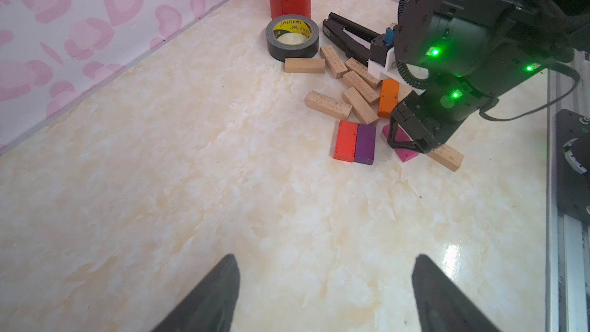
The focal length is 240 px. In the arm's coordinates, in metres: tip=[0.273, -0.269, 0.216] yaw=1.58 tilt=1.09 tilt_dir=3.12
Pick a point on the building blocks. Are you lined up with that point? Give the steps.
Building blocks: pixel (327, 105)
Where the gripper would land if lowered vertically: (315, 295)
Error right in the picture: about 0.013 m
Error up in the picture: about 0.251 m
Picture right, in the arm's axes = (cos(yaw), sin(yaw)) = (cos(1.58), sin(1.58)) = (-0.009, 1.000)
Picture up, in the arm's axes = (-sin(yaw), cos(yaw)) = (-1.000, -0.009)
Move = error right * picture right + error up * picture up = 0.013 * (-0.009, 1.000) + 0.251 * (-1.000, -0.009) = (-0.251, 0.011) m
New position = tip + move = (0.273, -0.269) + (-0.251, 0.011) = (0.022, -0.258) m
Length of the move = sqrt((-0.251)^2 + 0.011^2) = 0.251 m
Lined up (within 0.02 m)? 0.251 >= 0.02, so no
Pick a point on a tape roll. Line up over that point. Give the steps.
Tape roll: pixel (291, 49)
Where the gripper would land if lowered vertically: (315, 295)
Error right in the picture: about -0.054 m
Error up in the picture: about 0.355 m
Picture right, in the arm's axes = (cos(yaw), sin(yaw)) = (cos(1.58), sin(1.58)) = (-0.009, 1.000)
Picture up, in the arm's axes = (-sin(yaw), cos(yaw)) = (-1.000, -0.009)
Move = error right * picture right + error up * picture up = -0.054 * (-0.009, 1.000) + 0.355 * (-1.000, -0.009) = (-0.355, -0.057) m
New position = tip + move = (0.273, -0.269) + (-0.355, -0.057) = (-0.082, -0.326) m
Length of the move = sqrt((-0.355)^2 + (-0.057)^2) = 0.360 m
Lined up before moving (within 0.02 m)? 0.360 >= 0.02, so no
